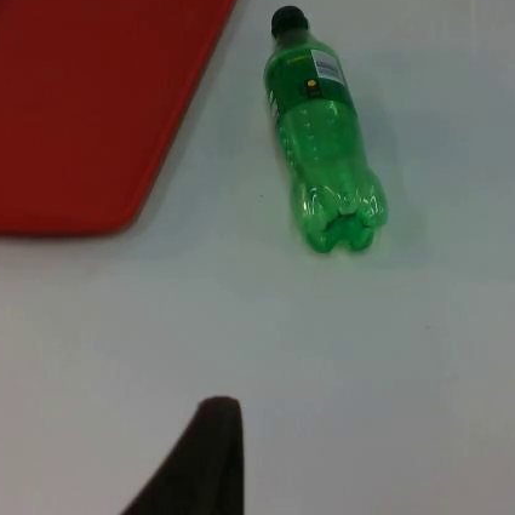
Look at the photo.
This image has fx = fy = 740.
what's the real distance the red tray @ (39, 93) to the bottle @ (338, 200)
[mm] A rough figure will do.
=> 288
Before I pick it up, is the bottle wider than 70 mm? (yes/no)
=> no
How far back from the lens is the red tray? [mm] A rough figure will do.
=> 606
